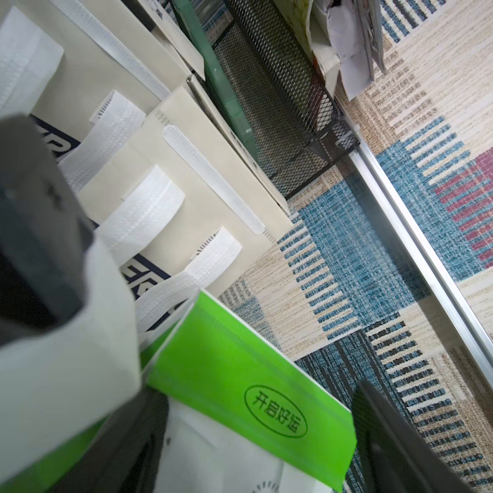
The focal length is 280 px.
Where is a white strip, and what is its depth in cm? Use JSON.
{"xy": [175, 137], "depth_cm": 16.4}
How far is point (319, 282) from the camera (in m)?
0.486
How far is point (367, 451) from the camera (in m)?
0.085
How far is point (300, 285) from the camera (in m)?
0.498
